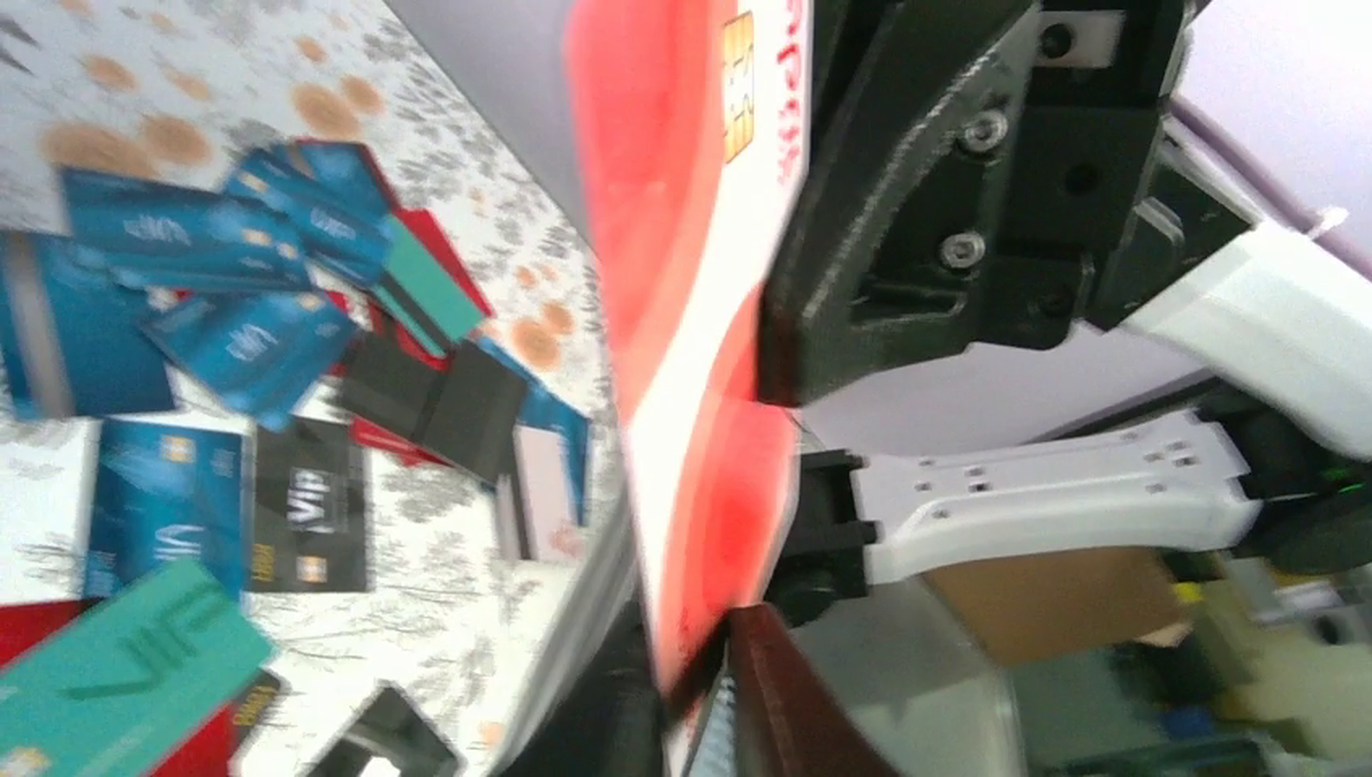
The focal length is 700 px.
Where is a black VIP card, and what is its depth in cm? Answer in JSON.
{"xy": [311, 533], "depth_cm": 31.5}
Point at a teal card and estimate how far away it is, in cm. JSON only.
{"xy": [117, 688], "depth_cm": 23.8}
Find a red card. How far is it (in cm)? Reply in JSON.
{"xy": [49, 619], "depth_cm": 23.5}
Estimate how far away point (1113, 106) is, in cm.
12.7
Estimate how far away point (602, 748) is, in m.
0.060
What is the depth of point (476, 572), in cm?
37.5
